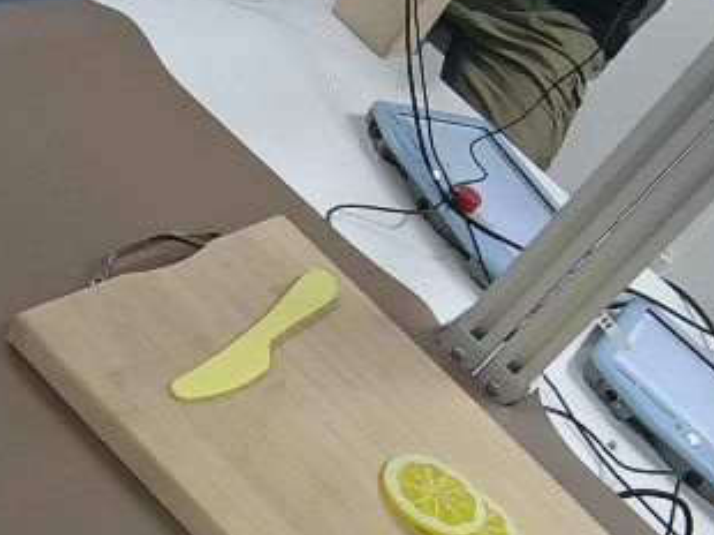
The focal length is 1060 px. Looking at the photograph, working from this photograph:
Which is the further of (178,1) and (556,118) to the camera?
(556,118)

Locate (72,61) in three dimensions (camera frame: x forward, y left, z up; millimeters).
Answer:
(714, 187, 135)

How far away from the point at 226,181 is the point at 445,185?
0.42 metres

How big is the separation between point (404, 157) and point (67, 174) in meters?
0.54

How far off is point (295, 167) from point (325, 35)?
0.34m

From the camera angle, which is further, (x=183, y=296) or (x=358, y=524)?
(x=183, y=296)

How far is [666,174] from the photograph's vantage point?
613mm

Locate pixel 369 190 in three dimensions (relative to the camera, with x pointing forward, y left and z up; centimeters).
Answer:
(106.2, -1.2, 7.5)

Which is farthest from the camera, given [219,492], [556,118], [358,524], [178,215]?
[556,118]

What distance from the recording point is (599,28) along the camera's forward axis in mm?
1699

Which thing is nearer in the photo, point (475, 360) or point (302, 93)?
point (475, 360)

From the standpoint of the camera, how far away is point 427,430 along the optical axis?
60.5cm

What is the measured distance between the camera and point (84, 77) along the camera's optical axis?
0.71m

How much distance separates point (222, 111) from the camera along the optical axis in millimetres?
1008

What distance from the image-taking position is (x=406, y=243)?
3.356ft

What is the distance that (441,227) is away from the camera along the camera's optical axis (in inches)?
42.18

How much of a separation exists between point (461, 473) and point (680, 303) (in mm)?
801

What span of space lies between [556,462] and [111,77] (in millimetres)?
390

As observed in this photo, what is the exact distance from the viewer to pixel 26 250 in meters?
0.55

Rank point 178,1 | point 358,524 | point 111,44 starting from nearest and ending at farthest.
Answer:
point 358,524, point 111,44, point 178,1

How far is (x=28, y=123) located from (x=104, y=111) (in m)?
0.07

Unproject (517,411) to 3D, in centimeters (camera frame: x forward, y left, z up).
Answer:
(69.2, -10.5, -9.4)

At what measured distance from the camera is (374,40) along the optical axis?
1350 millimetres
